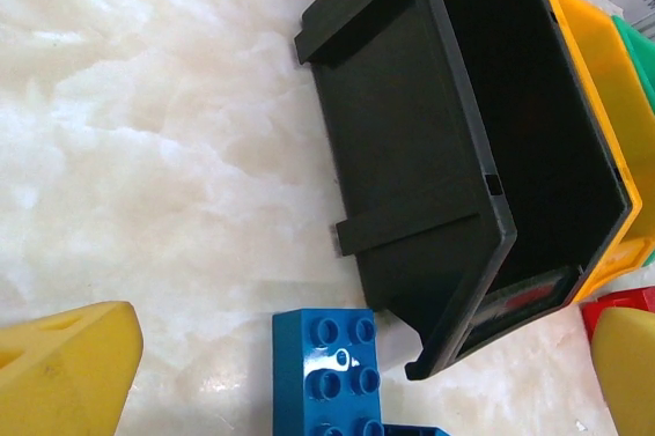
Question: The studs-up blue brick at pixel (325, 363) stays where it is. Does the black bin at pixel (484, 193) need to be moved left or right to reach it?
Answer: Left.

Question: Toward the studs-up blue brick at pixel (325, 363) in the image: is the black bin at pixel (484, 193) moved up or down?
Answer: Down.

